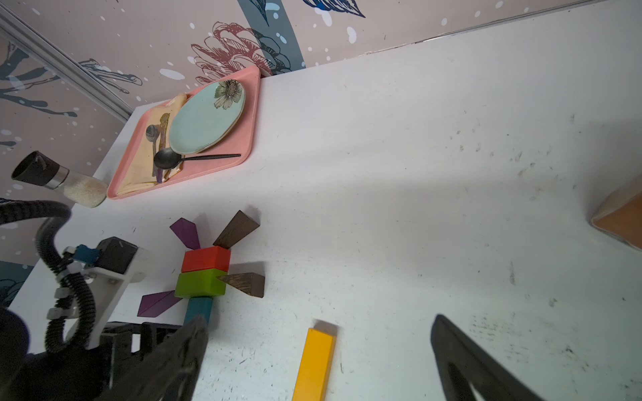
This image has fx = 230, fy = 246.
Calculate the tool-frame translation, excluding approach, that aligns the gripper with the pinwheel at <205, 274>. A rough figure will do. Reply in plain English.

You'd move 157 millimeters to the left and 135 millimeters down.

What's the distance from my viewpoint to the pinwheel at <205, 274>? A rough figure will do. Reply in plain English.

That's 306 millimeters.

